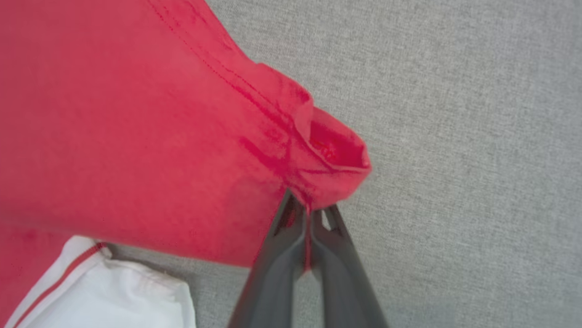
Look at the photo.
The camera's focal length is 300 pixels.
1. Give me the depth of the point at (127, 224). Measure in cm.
roughly 15.0 centimetres
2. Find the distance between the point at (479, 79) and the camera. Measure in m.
roughly 0.165 metres
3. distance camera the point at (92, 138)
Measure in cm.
roughly 15.2 centimetres
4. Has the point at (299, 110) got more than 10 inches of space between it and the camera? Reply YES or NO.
NO
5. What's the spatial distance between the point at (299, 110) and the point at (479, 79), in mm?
roughly 103 millimetres
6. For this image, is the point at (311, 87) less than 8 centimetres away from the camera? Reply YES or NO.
NO
